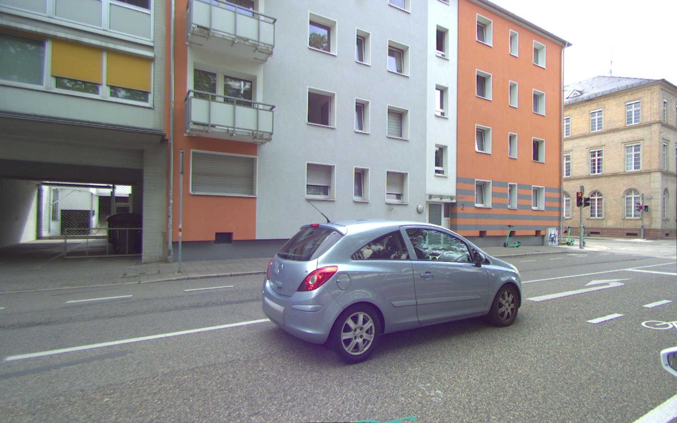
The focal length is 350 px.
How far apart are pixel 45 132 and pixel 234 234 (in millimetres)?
5644

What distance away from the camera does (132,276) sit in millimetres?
8527

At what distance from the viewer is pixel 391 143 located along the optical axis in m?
15.1

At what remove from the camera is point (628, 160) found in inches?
1294

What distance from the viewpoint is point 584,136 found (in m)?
35.9

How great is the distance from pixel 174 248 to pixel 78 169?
6.59 m

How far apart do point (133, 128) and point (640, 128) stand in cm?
4045

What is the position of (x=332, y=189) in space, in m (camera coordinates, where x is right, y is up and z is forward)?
(-0.33, 0.92, 13.63)

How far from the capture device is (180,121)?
1083cm

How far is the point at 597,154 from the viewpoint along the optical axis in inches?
1382

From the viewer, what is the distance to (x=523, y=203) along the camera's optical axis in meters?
20.1

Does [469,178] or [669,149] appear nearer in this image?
[469,178]

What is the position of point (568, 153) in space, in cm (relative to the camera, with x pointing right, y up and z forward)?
(2432, 625, 3716)

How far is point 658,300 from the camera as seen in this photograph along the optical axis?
6.25 meters

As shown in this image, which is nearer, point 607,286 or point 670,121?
point 607,286

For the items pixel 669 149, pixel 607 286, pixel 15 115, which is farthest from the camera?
pixel 669 149

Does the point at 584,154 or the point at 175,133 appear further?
the point at 584,154

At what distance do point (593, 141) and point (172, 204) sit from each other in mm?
39793

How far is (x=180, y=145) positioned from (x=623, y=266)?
14.3m

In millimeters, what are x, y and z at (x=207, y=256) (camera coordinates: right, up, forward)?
(-4393, -1335, 11382)

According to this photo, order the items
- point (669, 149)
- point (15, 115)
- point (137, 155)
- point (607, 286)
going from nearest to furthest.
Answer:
point (607, 286)
point (15, 115)
point (137, 155)
point (669, 149)

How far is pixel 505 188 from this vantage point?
19.4 m

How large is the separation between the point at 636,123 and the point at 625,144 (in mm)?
2083
